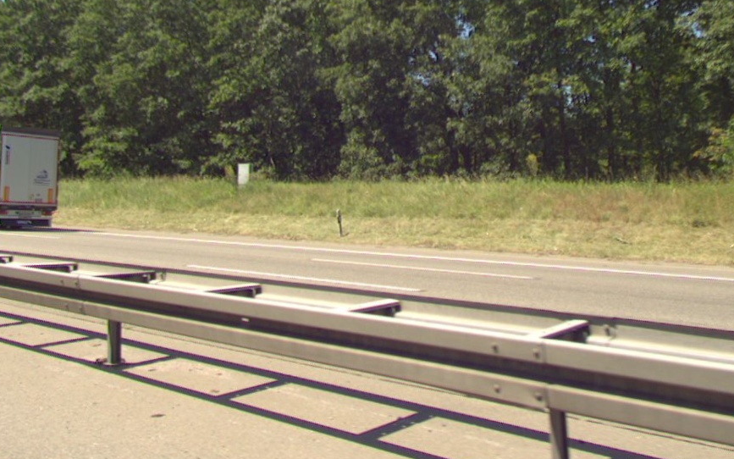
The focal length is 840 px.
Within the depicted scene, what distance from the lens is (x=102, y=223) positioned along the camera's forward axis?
139ft

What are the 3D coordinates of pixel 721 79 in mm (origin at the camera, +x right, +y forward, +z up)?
(14982, 35359, 6195)

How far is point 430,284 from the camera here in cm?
1513

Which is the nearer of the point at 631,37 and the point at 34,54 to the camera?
the point at 631,37

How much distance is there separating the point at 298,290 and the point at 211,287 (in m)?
1.40

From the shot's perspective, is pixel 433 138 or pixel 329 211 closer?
pixel 329 211

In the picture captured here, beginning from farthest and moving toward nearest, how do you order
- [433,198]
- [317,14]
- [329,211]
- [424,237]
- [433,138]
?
[317,14]
[433,138]
[329,211]
[433,198]
[424,237]

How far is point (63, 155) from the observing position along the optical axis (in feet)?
108

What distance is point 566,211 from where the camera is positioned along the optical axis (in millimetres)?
27415

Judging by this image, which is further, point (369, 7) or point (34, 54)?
point (34, 54)

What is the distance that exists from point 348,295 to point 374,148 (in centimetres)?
3852

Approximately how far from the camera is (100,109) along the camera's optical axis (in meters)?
69.6

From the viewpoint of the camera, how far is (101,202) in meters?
45.3

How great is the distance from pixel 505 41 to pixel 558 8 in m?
2.97

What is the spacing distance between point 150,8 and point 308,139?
707 inches

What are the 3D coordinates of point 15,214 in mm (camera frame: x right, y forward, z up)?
(-13651, 32827, 576)

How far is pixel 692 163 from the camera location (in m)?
38.7

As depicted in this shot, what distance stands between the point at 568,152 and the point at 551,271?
82.4ft

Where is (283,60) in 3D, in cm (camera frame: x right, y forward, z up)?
(-553, 5493, 1082)

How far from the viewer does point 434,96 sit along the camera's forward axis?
151 ft

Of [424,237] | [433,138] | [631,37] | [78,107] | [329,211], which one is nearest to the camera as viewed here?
[424,237]

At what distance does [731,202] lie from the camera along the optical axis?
24407mm

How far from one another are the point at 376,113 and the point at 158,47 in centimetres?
2017
